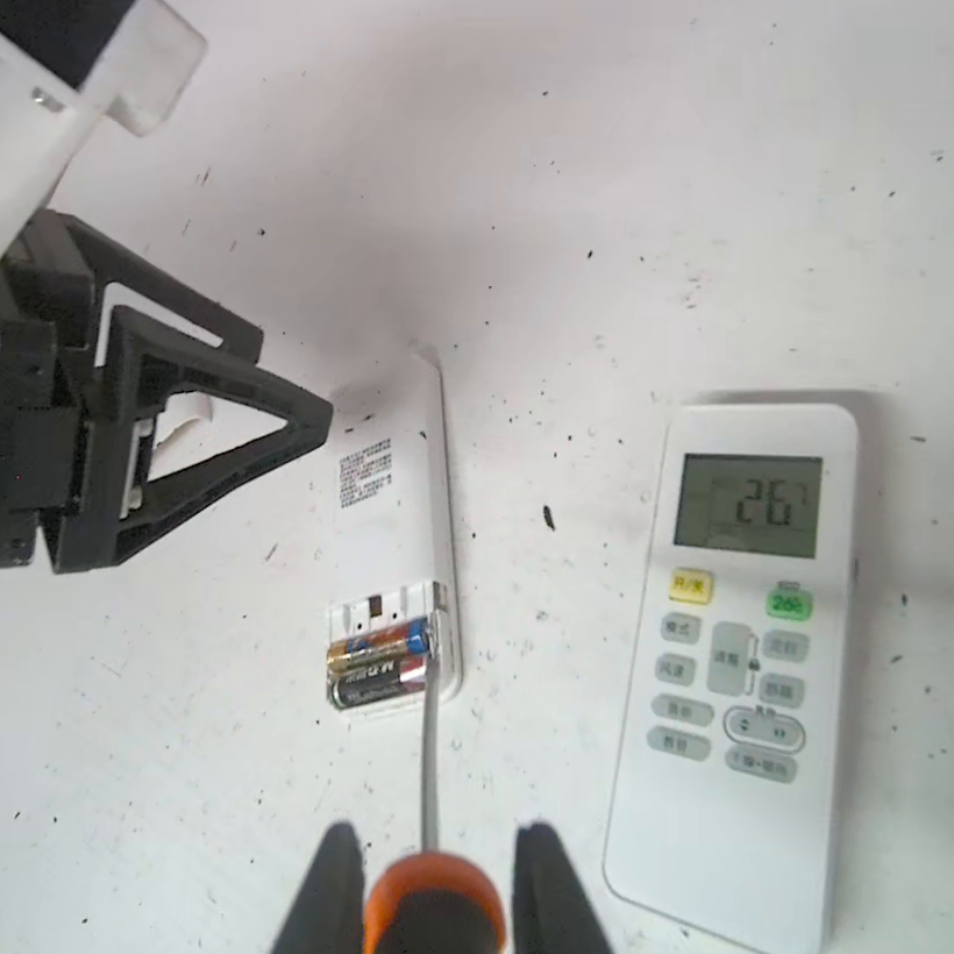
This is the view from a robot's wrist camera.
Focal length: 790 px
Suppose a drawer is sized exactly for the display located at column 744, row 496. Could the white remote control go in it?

no

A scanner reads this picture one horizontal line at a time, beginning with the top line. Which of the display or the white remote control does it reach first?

the display

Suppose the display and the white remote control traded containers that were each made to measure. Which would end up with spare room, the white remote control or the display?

the display

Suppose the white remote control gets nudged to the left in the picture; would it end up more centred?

yes

